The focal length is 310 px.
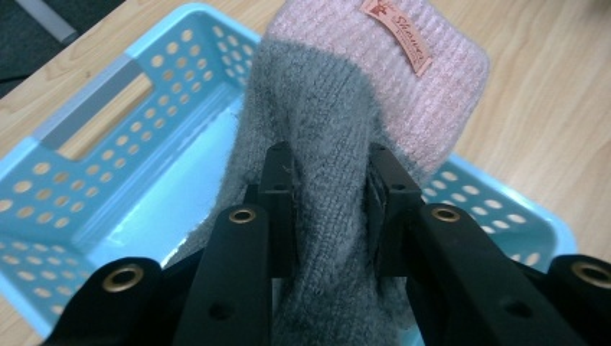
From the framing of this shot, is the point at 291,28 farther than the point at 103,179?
No

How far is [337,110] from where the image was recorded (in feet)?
0.319

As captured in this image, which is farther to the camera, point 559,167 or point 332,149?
point 559,167

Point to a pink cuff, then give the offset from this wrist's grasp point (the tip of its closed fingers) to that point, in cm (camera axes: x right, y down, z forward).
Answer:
(434,100), offset (4.5, -2.4, 1.3)

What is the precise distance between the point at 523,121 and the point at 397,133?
0.787ft

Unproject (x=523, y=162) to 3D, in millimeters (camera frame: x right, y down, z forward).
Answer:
(191, -10, 272)

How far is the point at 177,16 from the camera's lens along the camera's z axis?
22.1 cm

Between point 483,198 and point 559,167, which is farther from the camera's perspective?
point 559,167

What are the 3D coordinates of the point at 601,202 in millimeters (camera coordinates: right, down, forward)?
(247, 24, 259)

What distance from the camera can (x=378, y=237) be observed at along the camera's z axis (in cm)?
8.6

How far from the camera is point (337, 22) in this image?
113 mm

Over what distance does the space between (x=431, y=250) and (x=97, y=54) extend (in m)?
0.376

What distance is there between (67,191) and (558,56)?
1.483 feet

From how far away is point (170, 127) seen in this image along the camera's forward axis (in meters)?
0.275

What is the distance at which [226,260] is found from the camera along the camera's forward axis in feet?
0.200

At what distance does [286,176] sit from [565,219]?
0.914 ft

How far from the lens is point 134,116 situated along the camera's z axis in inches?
9.38

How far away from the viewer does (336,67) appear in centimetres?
10.4
